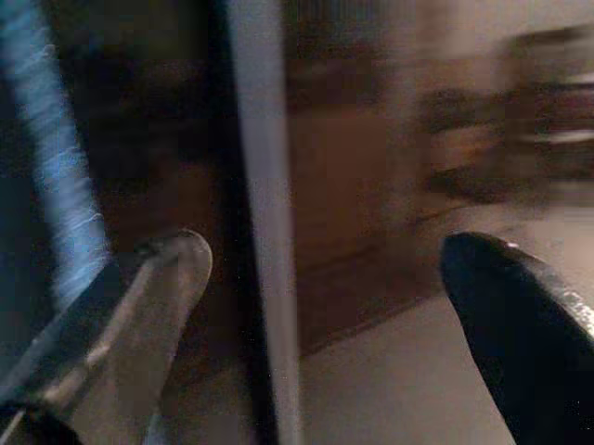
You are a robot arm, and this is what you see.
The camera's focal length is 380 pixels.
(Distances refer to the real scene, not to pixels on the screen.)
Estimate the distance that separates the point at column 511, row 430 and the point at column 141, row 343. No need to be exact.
About 7 cm.
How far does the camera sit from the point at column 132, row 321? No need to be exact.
About 6 cm.
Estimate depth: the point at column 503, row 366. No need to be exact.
About 8 cm.
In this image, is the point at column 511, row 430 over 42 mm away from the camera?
Yep.
